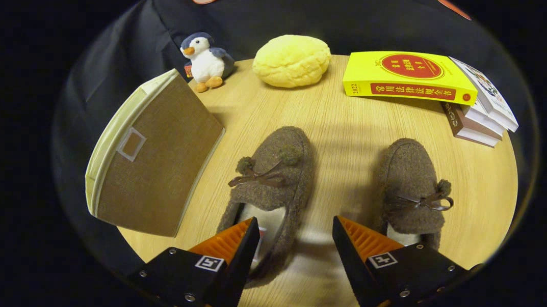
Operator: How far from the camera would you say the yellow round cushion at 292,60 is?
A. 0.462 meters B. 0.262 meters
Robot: B
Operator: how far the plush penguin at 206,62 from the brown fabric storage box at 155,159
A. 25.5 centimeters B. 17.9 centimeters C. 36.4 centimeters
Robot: C
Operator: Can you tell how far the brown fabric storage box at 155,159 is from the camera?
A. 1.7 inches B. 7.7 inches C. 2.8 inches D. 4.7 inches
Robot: B
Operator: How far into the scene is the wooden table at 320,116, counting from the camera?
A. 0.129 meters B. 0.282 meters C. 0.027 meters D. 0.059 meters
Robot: B
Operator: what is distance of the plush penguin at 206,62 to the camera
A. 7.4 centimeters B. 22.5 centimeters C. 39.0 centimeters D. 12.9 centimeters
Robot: C
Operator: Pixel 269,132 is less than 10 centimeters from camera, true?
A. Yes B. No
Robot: B
